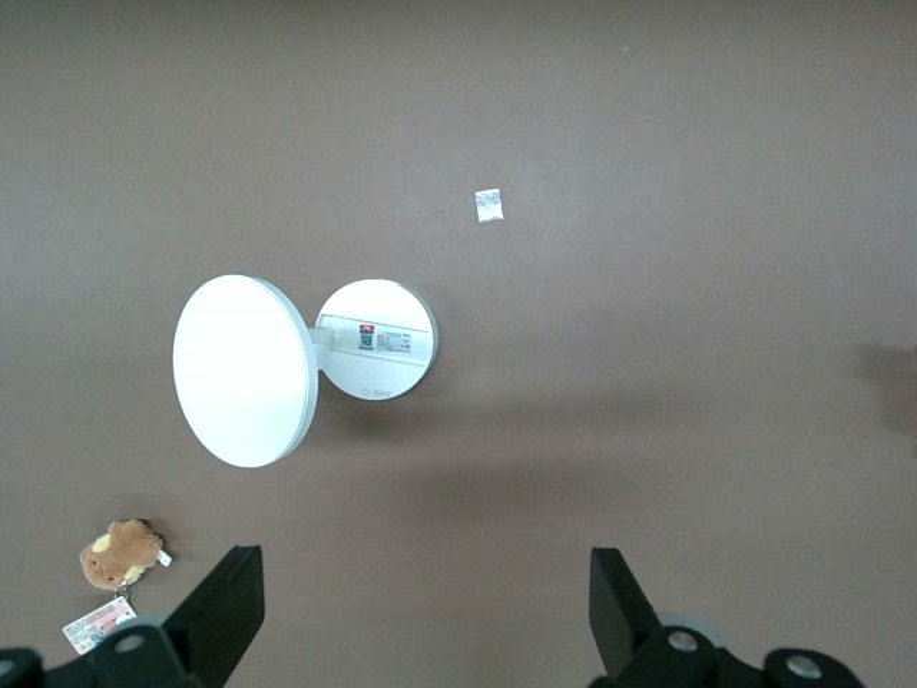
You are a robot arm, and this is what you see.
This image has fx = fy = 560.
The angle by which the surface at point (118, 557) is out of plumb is 77°.
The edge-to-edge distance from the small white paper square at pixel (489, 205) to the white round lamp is 0.095 m.
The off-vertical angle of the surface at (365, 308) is 82°.
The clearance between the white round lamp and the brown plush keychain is 0.259 m.
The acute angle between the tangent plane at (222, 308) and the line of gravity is 70°.
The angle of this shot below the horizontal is 83°.
